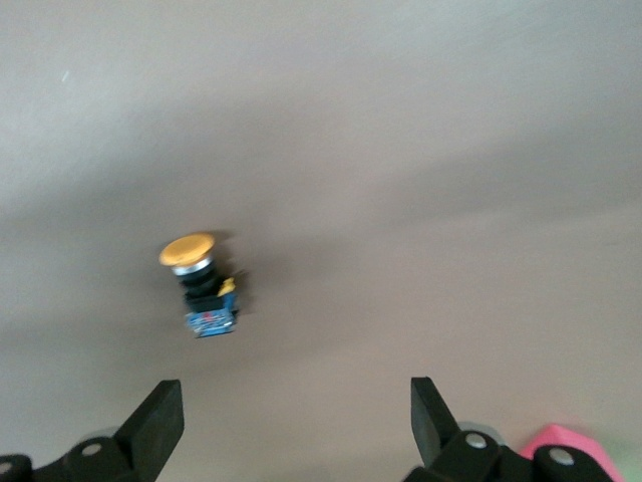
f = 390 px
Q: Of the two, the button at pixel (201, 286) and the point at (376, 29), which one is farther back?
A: button at pixel (201, 286)
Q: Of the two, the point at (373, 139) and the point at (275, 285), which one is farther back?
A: point at (275, 285)
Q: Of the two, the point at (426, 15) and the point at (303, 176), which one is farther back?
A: point at (303, 176)
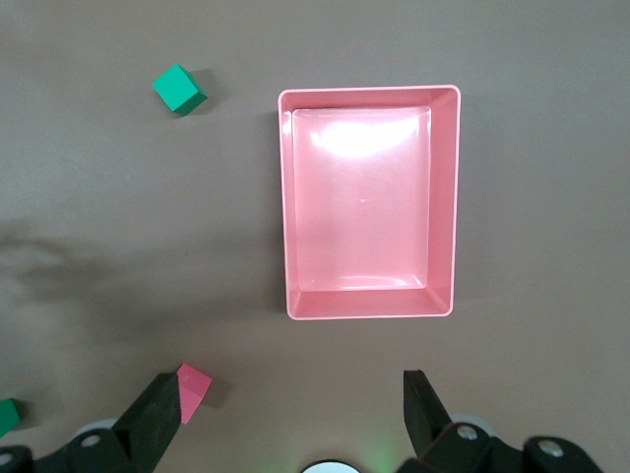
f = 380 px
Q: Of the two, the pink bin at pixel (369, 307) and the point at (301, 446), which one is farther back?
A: point at (301, 446)
